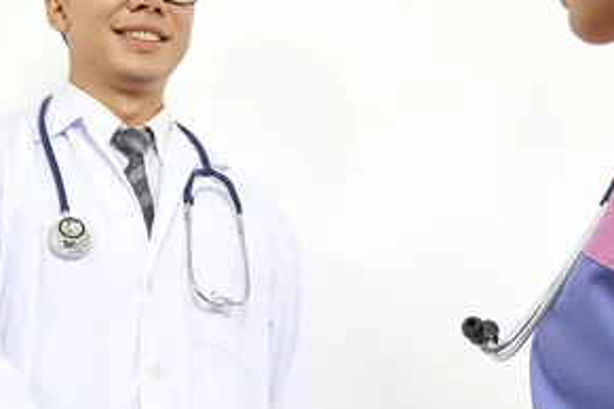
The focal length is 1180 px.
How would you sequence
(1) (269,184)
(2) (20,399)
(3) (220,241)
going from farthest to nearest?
(1) (269,184) > (3) (220,241) > (2) (20,399)

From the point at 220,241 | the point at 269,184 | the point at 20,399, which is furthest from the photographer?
the point at 269,184

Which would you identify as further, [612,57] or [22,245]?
[612,57]

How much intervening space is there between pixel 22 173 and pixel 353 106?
0.76m

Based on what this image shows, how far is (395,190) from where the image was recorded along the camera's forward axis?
2238 millimetres

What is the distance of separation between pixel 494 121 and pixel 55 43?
2.80 feet

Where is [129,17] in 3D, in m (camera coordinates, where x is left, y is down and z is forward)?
(0.28, -0.29, 1.83)

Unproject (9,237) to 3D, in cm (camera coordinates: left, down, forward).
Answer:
(42, 5, 165)

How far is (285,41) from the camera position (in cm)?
227

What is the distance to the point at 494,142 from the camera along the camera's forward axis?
7.57ft

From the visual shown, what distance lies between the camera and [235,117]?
222cm

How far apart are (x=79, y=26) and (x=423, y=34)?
76 cm

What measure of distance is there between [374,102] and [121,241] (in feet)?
2.41

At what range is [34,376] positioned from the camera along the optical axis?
1.59 meters

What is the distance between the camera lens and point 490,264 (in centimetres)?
224

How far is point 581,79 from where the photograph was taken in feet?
7.81

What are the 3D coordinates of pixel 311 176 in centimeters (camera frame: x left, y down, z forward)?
(-1, -5, 222)

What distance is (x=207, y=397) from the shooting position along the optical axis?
168 centimetres

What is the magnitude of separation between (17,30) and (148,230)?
1.97 ft

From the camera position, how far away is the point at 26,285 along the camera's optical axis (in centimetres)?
162

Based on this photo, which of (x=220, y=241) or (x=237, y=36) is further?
(x=237, y=36)

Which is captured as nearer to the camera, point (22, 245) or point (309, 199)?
point (22, 245)

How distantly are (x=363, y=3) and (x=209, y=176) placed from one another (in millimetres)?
651
